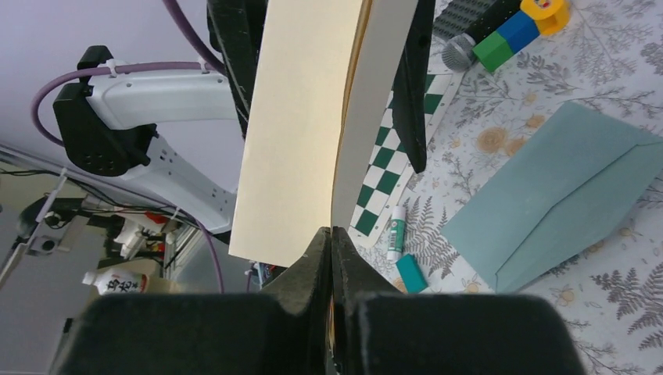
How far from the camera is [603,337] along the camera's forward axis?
0.976 ft

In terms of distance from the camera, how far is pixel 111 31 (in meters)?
0.64

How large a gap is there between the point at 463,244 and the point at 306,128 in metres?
0.33

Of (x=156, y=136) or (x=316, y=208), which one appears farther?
(x=156, y=136)

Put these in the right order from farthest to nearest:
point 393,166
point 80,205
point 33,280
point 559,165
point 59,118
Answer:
point 33,280 → point 80,205 → point 393,166 → point 559,165 → point 59,118

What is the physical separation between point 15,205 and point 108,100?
2.160 feet

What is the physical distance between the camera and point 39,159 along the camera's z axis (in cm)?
73.3

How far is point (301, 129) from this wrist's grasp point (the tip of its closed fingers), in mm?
52

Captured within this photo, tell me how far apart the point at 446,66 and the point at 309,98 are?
18.86 inches

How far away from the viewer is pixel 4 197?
0.74m

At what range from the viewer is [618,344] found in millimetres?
289

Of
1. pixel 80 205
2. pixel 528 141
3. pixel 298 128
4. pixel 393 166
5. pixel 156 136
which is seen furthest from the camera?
pixel 80 205

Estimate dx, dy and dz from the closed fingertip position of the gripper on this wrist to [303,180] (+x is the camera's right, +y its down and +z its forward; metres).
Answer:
(-0.014, -0.023, 0.016)

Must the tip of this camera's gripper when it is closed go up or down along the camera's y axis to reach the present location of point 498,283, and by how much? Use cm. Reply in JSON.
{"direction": "down", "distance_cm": 8.5}

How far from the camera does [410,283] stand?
0.44 metres

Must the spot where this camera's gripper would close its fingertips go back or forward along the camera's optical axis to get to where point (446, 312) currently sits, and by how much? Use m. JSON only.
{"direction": "back", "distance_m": 0.117}

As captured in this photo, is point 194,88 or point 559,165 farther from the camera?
point 559,165

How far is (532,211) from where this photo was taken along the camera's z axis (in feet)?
1.25

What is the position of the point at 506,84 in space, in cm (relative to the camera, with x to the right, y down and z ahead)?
(24.0, -14.9, 47.0)

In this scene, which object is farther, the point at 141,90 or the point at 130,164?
the point at 130,164

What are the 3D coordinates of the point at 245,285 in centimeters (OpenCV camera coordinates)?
(-19.6, 20.6, 73.8)

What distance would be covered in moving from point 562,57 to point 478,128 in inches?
5.14

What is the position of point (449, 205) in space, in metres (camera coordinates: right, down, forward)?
(0.157, 0.019, 0.459)

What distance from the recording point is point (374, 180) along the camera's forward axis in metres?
0.58

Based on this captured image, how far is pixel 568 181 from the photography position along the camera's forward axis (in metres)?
0.37

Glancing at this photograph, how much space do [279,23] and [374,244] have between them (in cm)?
40.8

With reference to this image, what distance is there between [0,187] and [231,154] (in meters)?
0.49
